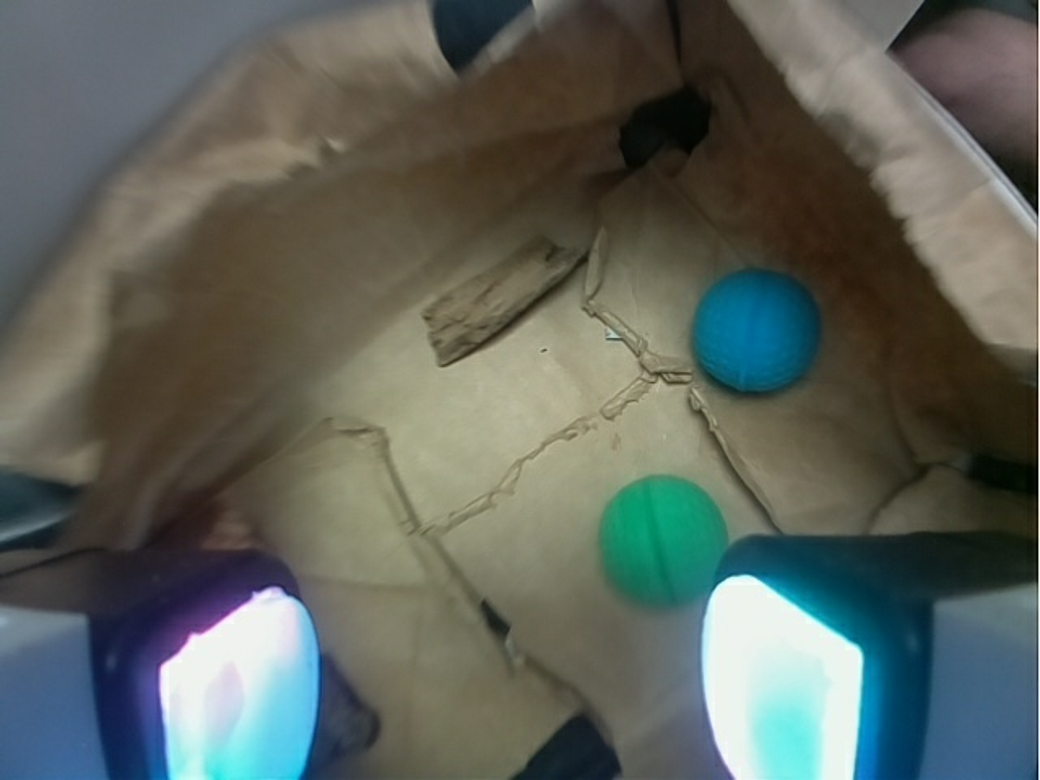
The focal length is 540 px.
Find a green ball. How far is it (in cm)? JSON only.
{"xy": [662, 528], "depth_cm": 16.1}
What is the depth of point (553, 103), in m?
0.139
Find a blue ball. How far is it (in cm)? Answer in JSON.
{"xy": [756, 325], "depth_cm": 16.7}
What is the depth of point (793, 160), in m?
0.156
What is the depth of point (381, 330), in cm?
20.4
